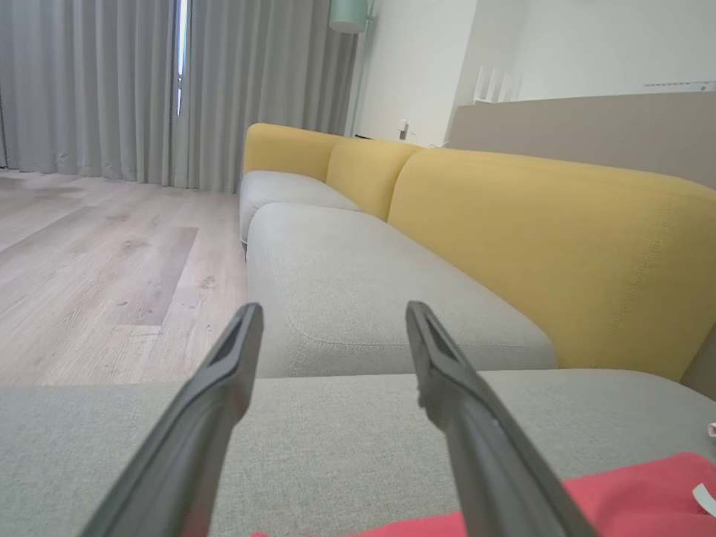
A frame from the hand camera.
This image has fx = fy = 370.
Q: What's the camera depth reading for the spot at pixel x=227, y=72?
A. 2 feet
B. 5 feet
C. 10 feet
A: C. 10 feet
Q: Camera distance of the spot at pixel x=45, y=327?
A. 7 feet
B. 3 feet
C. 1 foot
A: B. 3 feet
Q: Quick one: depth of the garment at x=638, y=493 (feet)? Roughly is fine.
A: 1 foot
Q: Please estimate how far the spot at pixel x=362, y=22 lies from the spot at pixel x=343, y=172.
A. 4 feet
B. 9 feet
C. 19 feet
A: A. 4 feet
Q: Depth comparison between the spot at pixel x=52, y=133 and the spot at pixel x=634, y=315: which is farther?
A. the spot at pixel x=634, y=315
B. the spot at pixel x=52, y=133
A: B. the spot at pixel x=52, y=133
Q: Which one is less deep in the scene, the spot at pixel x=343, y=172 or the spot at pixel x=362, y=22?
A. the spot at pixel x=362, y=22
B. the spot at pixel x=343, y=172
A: B. the spot at pixel x=343, y=172
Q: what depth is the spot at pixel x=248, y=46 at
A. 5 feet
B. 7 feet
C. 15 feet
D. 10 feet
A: D. 10 feet
